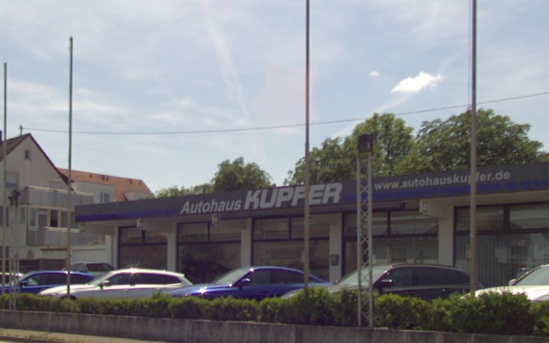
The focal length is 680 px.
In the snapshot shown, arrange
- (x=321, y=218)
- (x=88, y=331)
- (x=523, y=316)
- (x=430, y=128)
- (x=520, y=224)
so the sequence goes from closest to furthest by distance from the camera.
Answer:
1. (x=523, y=316)
2. (x=88, y=331)
3. (x=520, y=224)
4. (x=321, y=218)
5. (x=430, y=128)

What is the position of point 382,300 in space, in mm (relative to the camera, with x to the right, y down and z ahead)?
(1674, 1979, 10755)

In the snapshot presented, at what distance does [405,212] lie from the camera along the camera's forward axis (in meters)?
24.3

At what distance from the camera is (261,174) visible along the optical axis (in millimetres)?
56731

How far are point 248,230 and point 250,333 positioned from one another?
15.3 metres

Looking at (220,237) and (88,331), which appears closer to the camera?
(88,331)

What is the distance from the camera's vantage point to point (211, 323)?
1244 cm

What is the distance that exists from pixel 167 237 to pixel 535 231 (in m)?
14.8

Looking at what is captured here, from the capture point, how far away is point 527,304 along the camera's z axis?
31.3 ft

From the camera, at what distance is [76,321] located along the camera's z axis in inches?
582

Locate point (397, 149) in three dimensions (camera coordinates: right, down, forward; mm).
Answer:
(11792, -1972, 69340)

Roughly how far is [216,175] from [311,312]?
49.0m

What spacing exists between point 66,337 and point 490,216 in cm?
1438

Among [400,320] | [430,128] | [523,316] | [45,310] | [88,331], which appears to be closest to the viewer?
[523,316]

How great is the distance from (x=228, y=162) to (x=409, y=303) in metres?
48.4

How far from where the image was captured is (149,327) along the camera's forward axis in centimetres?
1340

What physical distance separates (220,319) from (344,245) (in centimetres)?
1287

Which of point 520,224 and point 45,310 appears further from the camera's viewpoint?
point 520,224

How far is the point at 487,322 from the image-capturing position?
9.67 metres

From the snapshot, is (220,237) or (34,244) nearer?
(220,237)

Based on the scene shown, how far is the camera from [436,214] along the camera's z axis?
21995 mm

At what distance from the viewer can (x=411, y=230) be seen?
86.0 feet

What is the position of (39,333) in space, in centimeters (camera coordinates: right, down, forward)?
(-555, 370, 1517)
